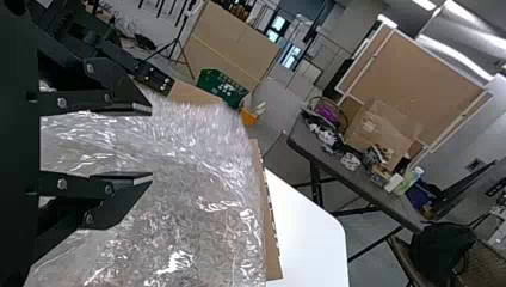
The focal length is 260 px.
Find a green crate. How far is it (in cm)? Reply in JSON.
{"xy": [221, 86], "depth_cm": 321.6}
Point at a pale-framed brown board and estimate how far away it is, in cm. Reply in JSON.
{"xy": [418, 84], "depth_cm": 297.7}
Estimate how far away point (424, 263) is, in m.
1.596
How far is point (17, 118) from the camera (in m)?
0.084
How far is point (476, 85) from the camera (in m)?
2.855
